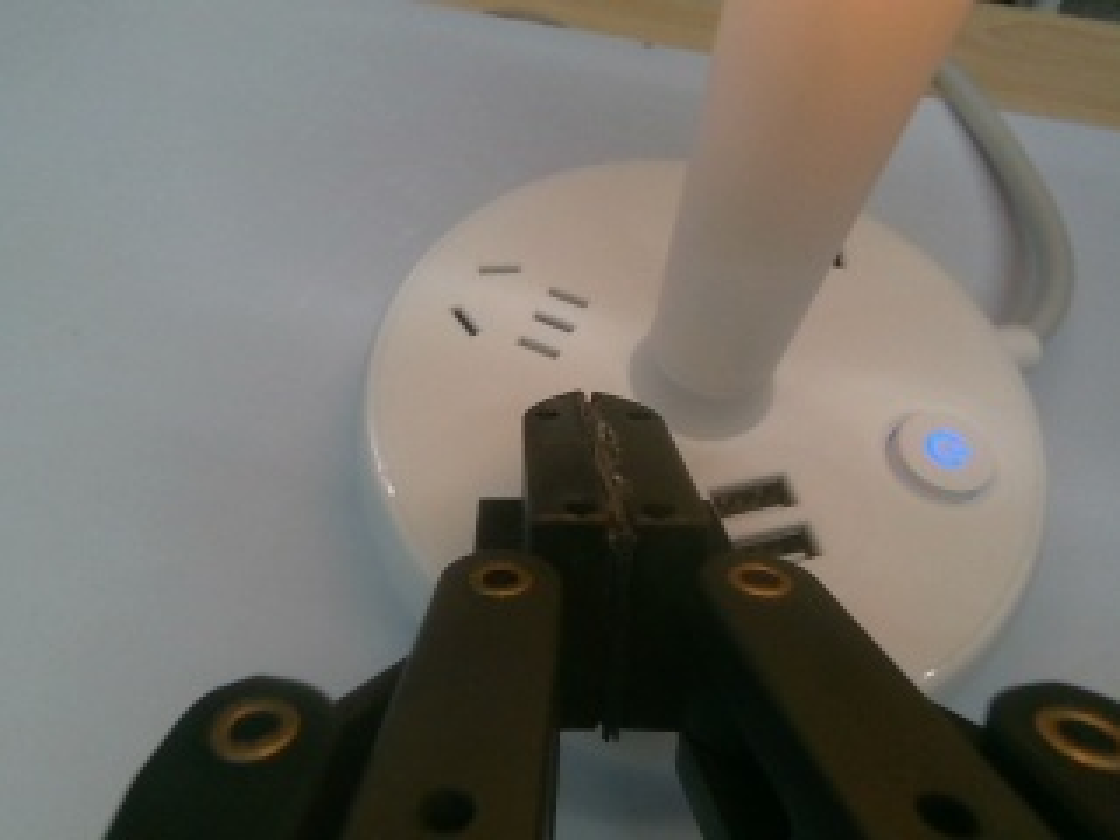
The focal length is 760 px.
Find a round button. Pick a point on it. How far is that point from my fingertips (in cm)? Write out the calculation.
Where the fingertips would meet: pixel (570, 463), depth ≈ 11.2 cm
Round button: pixel (939, 453), depth ≈ 12.6 cm
Forward = object depth − fingertip depth = 12.6 − 11.2 = 1.4 cm
Right of the fingertips ≈ 6.3 cm
Down from the fingertips ≈ -0.1 cm
Distance = √(forward² + right² + down²) = √(1.4² + 6.3² + (-0.1)²) = 6.5 cm
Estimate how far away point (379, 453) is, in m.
0.126
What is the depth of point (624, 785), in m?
0.124
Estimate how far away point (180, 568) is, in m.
0.145
